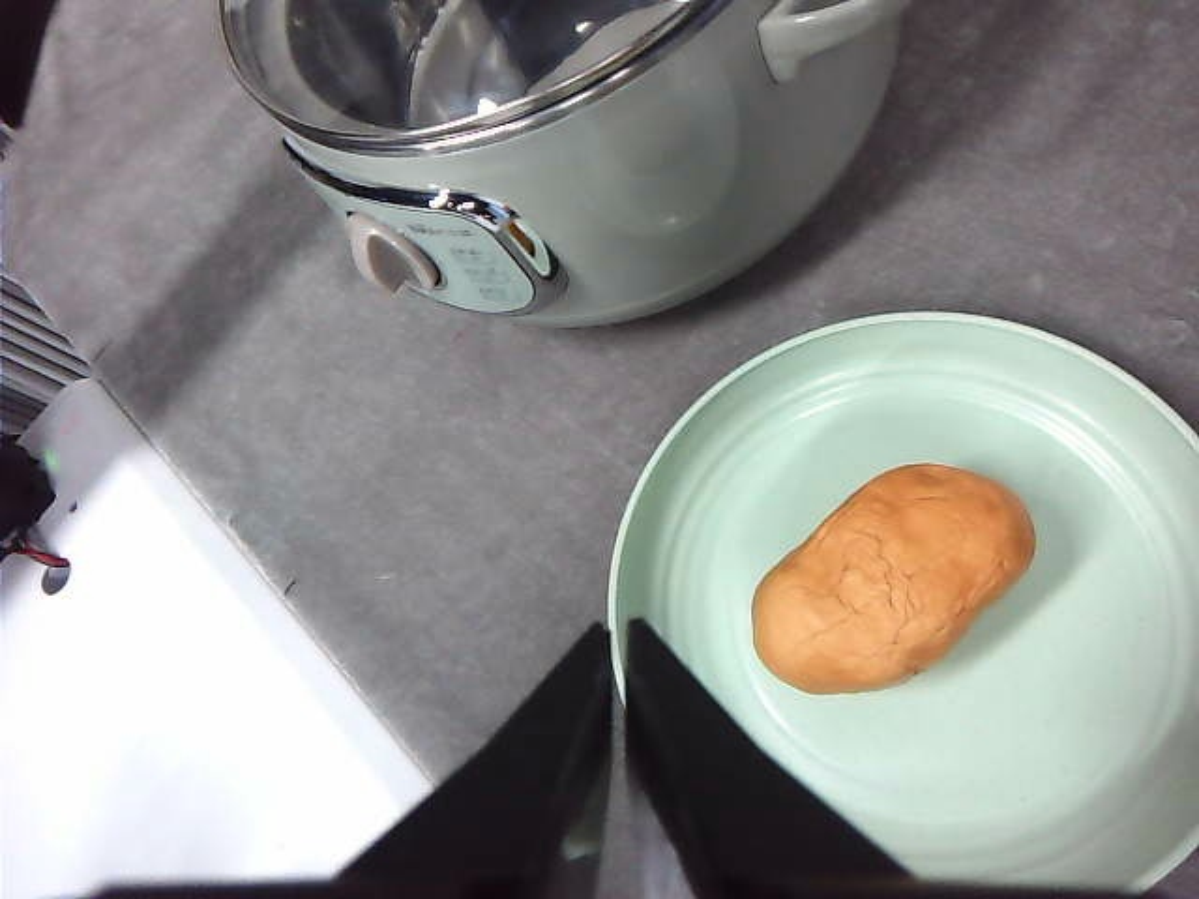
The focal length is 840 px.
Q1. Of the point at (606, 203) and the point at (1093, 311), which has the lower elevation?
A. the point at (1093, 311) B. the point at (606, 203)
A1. A.

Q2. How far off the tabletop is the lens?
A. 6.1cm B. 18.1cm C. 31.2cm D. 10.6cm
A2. C.

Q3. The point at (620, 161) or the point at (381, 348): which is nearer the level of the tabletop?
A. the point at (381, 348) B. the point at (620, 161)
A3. A.

